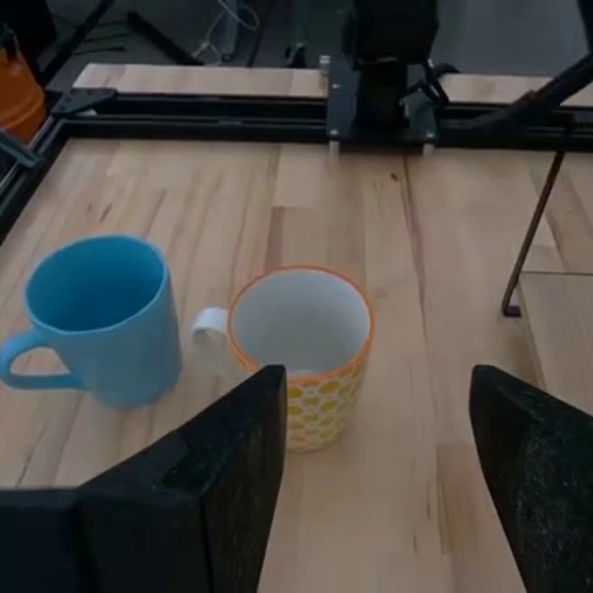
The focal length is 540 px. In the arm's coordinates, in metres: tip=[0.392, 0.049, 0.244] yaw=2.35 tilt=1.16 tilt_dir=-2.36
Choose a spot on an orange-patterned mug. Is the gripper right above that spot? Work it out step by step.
Orange-patterned mug: at (300, 356)
Where the gripper would land: below the picture
Gap right in the picture ≈ -0.036 m
Gap up in the picture ≈ 0.158 m
Picture right, in the arm's axes = (cos(yaw), sin(yaw)) = (cos(2.35), sin(2.35)) = (-0.703, 0.711)
Picture up, in the arm's axes = (-sin(yaw), cos(yaw)) = (-0.711, -0.703)
Move = gap right * picture right + gap up * picture up = -0.036 * (-0.703, 0.711) + 0.158 * (-0.711, -0.703) = (-0.087, -0.137) m
Goal = tip + move = (0.392, 0.049) + (-0.087, -0.137) = (0.305, -0.088) m
Distance to move = sqrt((-0.087)^2 + (-0.137)^2) = 0.162 m
Lined up (within 0.02 m)? 0.162 >= 0.02, so no
